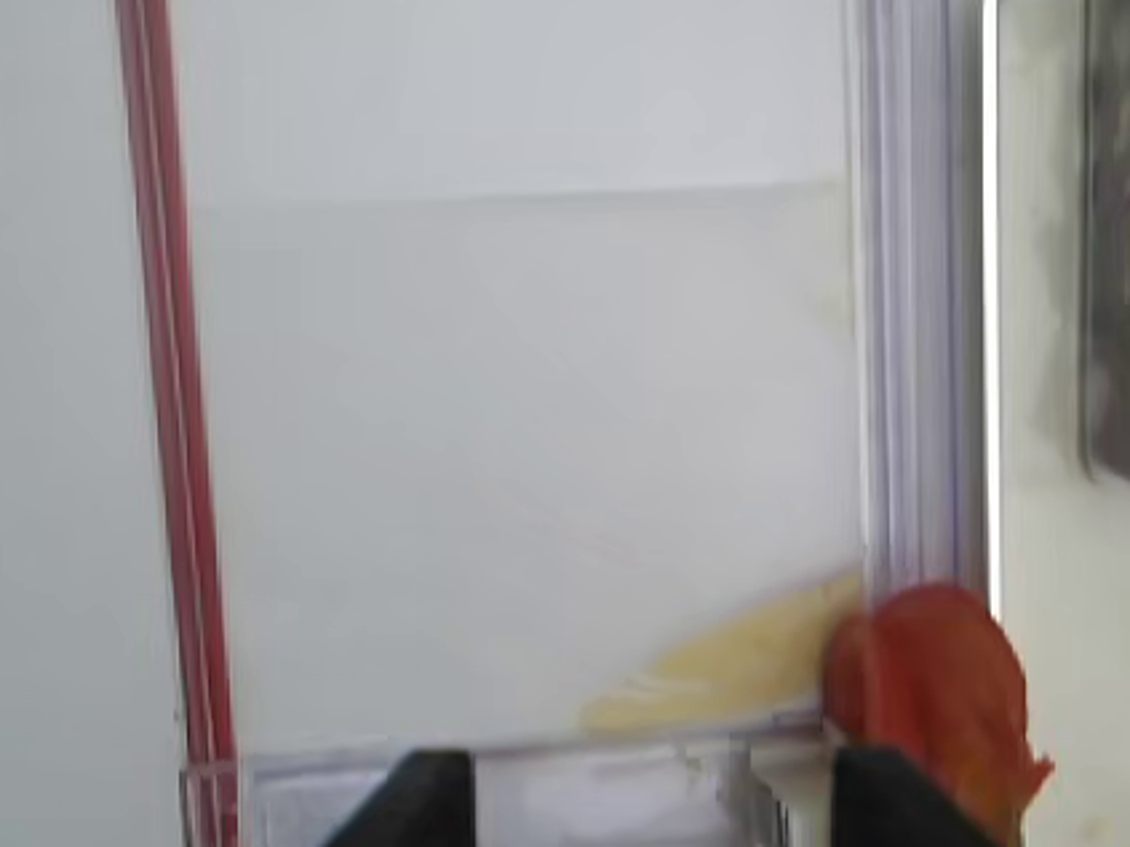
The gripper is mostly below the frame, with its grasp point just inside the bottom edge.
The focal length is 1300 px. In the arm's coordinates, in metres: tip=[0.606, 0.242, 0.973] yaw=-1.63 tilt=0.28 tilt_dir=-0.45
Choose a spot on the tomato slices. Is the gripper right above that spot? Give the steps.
Tomato slices: at (930, 712)
Spot straight below the gripper: (554, 566)
Gap right in the picture ≈ 0.080 m
Gap up in the picture ≈ -0.028 m
Picture right, in the arm's axes = (cos(yaw), sin(yaw)) = (cos(-1.63), sin(-1.63)) = (-0.059, -0.998)
Picture up, in the arm's axes = (-sin(yaw), cos(yaw)) = (0.998, -0.059)
Move = gap right × picture right + gap up × picture up = 0.080 × (-0.059, -0.998) + (-0.028) × (0.998, -0.059) = (-0.033, -0.078) m
New position = tip + move = (0.606, 0.242) + (-0.033, -0.078) = (0.573, 0.164) m
Distance to move = √((-0.033)² + (-0.078)²) = 0.085 m
Lined up (within 0.02 m)? 0.085 ≥ 0.02, so no
